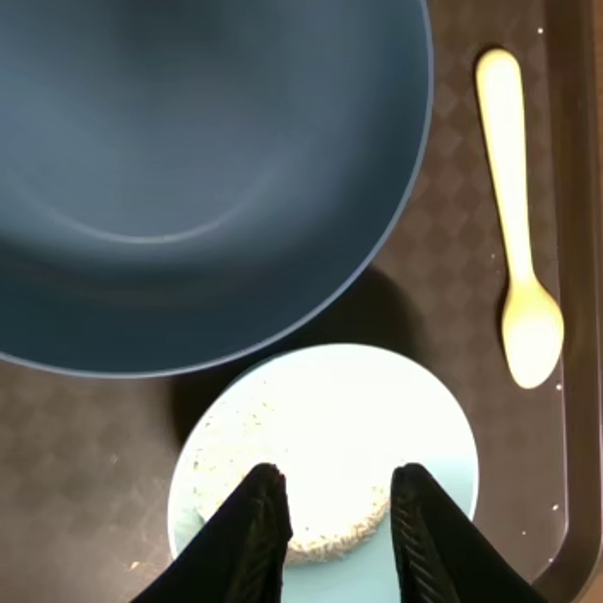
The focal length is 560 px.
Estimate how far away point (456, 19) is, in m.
0.25
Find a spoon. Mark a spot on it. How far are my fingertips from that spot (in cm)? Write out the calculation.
Where the fingertips would meet: at (327, 492), depth ≈ 9.5 cm
Spoon: at (531, 326), depth ≈ 27.0 cm
Ahead = object depth - fingertip depth = 27.0 - 9.5 = 17.5 cm
Right of the fingertips ≈ 9.7 cm
Down from the fingertips ≈ -1.9 cm
Total distance = √(ahead² + right² + down²) = √(17.5² + 9.7² + (-1.9)²) = 20.1 cm
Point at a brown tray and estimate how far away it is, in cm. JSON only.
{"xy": [41, 506], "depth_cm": 22.5}
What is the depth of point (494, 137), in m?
0.26
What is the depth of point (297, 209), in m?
0.23
